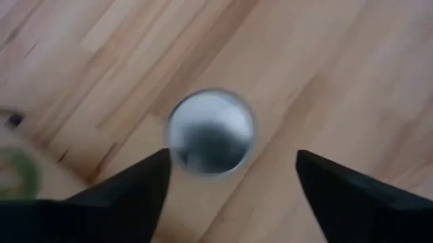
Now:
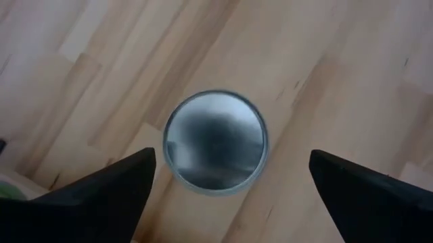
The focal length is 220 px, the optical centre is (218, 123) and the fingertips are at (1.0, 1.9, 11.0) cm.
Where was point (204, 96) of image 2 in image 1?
[207, 93]
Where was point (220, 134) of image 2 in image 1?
[215, 129]
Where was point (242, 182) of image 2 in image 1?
[230, 169]
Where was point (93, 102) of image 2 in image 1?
[105, 89]
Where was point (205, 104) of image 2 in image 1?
[206, 102]
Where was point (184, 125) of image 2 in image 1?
[185, 118]
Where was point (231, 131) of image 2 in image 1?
[225, 128]
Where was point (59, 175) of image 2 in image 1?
[67, 153]
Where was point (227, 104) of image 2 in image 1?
[225, 104]
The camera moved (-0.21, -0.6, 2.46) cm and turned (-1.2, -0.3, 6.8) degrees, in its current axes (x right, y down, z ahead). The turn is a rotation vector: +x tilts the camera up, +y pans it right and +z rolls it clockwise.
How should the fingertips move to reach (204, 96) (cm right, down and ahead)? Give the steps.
Match in image 1: (207, 93)
Lens distortion: small
Corrected for the turn = (207, 93) rotated by (1.2, 0.3, -6.8) degrees = (204, 90)
Shift in y = 90 - 96 = -6 px, too small to triangulate
Depth ~ 13.9 cm
Right of the camera = (x - centre x) * depth / focal length = (204 - 218) * 13.9 / 220 = -0.9 cm
Down from the camera = (y - centre y) * depth / focal length = (96 - 123) * 13.9 / 220 = -1.7 cm
From the fingertips = (right, down, depth) - fingertips = (-0.9, -1.7, 13.9) - (1.0, 1.9, 11.0) = (-1.9, -3.6, 2.9) cm
Would the fingertips close on that exact spot? no
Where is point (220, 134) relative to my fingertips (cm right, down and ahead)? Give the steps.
Match in image 1: (215, 129)
Lens distortion: small
Corrected for the turn = (215, 129) rotated by (1.2, 0.3, -6.8) degrees = (217, 125)
Shift in y = 125 - 134 = -9 px, too small to triangulate
Depth ~ 13.8 cm
Right of the camera = (x - centre x) * depth / focal length = (220 - 218) * 13.8 / 220 = 0.1 cm
Down from the camera = (y - centre y) * depth / focal length = (134 - 123) * 13.8 / 220 = 0.7 cm
From the fingertips = (right, down, depth) - fingertips = (0.1, 0.7, 13.8) - (1.0, 1.9, 11.0) = (-0.9, -1.2, 2.8) cm
Would the fingertips close on that exact spot? no
